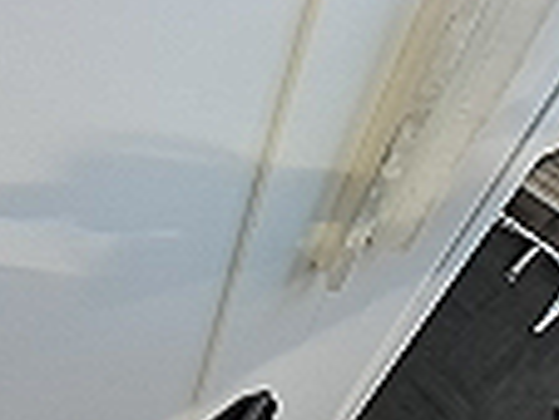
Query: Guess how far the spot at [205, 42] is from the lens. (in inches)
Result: 6.3 in
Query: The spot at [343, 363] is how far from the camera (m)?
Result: 0.615 m
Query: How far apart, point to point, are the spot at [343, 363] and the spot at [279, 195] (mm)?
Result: 441 mm
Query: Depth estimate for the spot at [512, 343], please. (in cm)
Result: 158.0 cm
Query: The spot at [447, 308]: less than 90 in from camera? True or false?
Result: True
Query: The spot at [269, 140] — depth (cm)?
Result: 21.4 cm
